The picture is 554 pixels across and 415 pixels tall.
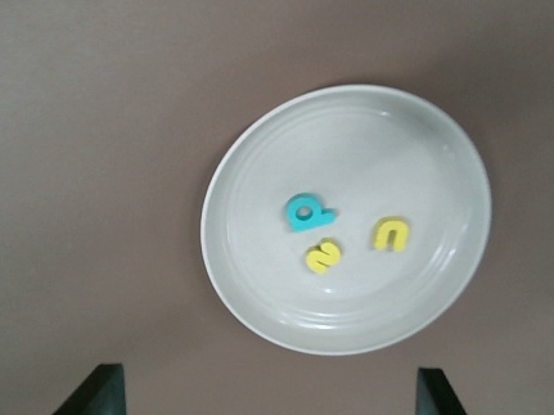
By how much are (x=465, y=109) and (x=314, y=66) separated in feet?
0.360

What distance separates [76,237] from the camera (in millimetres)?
351

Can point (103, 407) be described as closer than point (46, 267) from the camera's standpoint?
Yes

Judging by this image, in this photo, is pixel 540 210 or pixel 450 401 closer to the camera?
pixel 450 401

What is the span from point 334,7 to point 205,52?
8.5 centimetres

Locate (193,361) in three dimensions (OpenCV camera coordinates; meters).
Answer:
(-0.065, 0.120, 0.395)

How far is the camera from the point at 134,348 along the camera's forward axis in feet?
1.270

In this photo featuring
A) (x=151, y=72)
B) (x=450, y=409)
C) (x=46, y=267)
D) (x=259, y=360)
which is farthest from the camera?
(x=259, y=360)

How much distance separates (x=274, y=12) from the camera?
0.996 feet

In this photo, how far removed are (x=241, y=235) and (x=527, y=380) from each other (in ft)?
0.952

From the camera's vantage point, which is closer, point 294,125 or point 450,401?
point 450,401

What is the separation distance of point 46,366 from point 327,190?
0.824ft

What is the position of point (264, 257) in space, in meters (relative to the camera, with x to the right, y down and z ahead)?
(-0.009, 0.035, 0.355)

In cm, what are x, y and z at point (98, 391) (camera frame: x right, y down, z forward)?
(-4.7, 4.9, 13.5)

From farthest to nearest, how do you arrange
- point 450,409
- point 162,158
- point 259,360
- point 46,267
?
point 259,360
point 46,267
point 162,158
point 450,409

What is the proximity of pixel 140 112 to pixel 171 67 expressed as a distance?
3.5cm

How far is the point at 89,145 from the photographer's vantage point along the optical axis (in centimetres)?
32.8

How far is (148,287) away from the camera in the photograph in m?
0.369

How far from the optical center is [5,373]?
0.388 meters

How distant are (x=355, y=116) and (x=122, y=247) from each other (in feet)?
0.605

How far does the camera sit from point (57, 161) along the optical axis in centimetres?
33.1

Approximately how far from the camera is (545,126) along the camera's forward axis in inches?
13.40

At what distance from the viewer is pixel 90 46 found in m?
0.306
